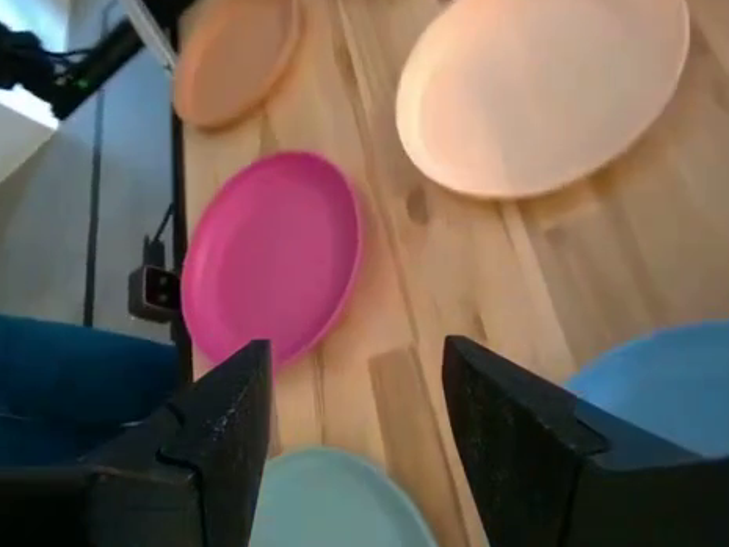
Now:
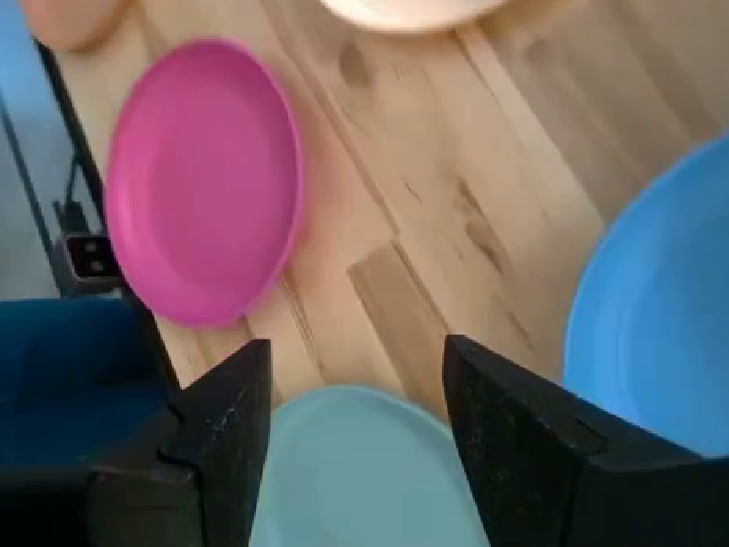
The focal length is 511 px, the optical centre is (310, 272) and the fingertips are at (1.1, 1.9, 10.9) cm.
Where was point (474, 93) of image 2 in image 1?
[502, 251]
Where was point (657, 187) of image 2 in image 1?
[615, 349]
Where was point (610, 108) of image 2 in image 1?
[598, 288]
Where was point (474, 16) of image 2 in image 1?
[515, 196]
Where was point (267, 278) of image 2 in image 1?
[303, 344]
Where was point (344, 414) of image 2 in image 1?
[330, 477]
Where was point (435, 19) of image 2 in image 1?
[485, 190]
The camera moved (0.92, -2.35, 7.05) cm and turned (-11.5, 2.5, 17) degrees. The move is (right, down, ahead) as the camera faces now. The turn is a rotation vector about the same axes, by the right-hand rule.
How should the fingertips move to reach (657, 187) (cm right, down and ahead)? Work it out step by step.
Same point in image 1: (615, 349)
Lens distortion: small
Corrected for the turn = (615, 349) rotated by (11.5, -2.5, -17) degrees = (582, 159)
Disparity in x = 582 - 657 = -75 px
Pixels from centre = 582 - 310 = 272 px
Depth = (focal length * move right - pixels from centre * move ahead) / disparity = (511 * 0.92 - 272 * 7.05) / (-75) = (470.12 - 1917.6) / (-75) = -1447.48 / (-75) = 19.3 cm
Right of the camera ~ 13.3 cm
Down from the camera ~ -3.2 cm
From the fingertips = (right, down, depth) - fingertips = (13.3, -3.2, 19.3) - (1.1, 1.9, 10.9) = (12.2, -5.1, 8.4) cm
Would the fingertips close on that exact spot? no
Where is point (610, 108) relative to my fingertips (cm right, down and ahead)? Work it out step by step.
Same point in image 1: (598, 288)
Lens distortion: small
Corrected for the turn = (598, 288) rotated by (11.5, -2.5, -17) degrees = (555, 104)
Disparity in x = 555 - 610 = -55 px
Pixels from centre = 555 - 310 = 245 px
Depth = (focal length * move right - pixels from centre * move ahead) / disparity = (511 * 0.92 - 245 * 7.05) / (-55) = (470.12 - 1727.25) / (-55) = -1257.13 / (-55) = 22.9 cm
Right of the camera ~ 13.6 cm
Down from the camera ~ -7.4 cm
From the fingertips = (right, down, depth) - fingertips = (13.6, -7.4, 22.9) - (1.1, 1.9, 10.9) = (12.5, -9.3, 12.0) cm
Would the fingertips close on that exact spot? no
